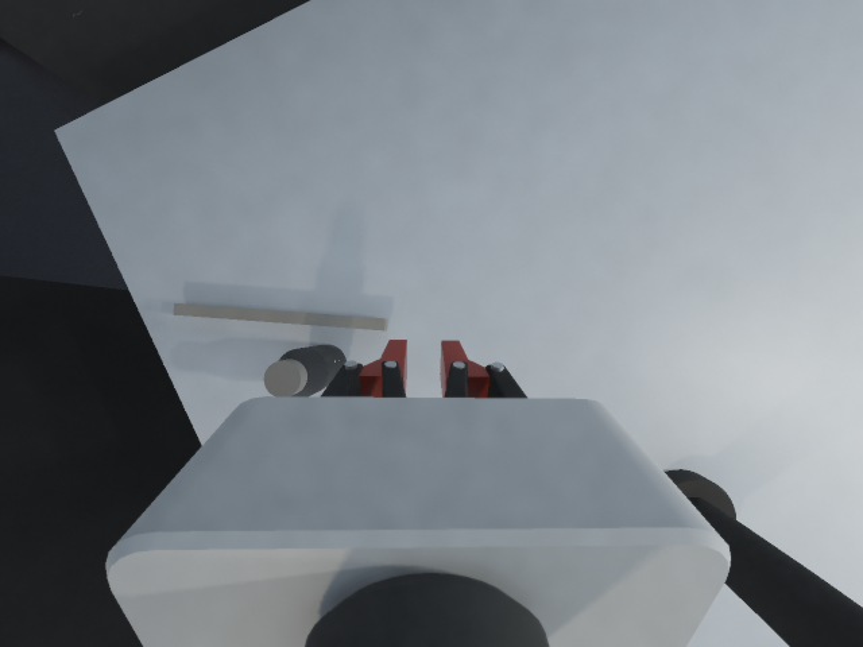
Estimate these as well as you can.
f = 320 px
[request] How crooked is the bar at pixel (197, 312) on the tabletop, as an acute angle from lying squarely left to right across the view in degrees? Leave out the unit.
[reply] 4
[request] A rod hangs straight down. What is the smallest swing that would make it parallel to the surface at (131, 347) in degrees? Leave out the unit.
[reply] 0
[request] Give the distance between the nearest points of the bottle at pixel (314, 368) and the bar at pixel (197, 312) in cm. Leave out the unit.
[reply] 2
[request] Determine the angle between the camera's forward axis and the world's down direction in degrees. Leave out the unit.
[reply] 1
